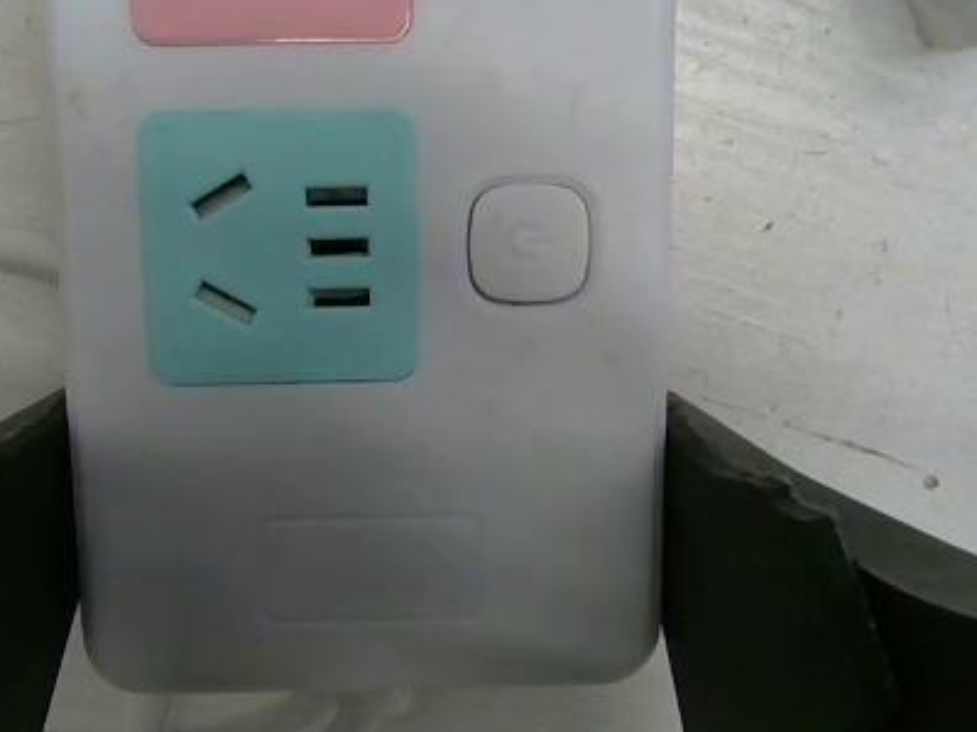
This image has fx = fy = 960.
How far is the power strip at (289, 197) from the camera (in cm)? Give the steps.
True size ≈ 7.5 cm
Opposite edges: (67, 197), (669, 197)
Size in pixels = 669 − 67 = 602 px
Depth = focal length × true size / size in pixels = 960 × 7.5 / 602 = 12.0 cm
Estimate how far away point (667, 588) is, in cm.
13.1
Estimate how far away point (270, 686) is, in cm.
12.8
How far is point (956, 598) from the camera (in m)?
0.071
